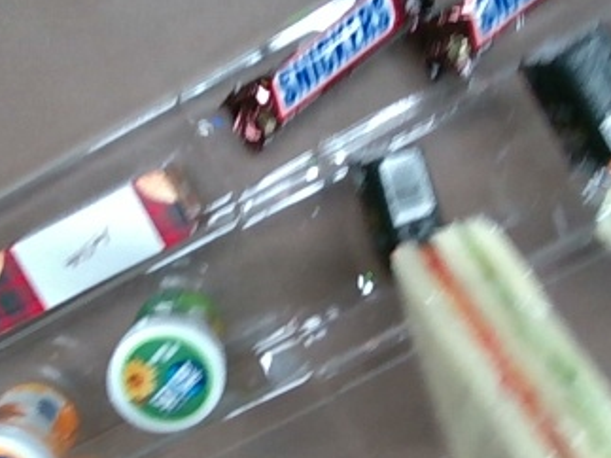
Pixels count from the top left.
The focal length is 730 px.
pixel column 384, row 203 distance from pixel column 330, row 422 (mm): 219
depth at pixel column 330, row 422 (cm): 52.3
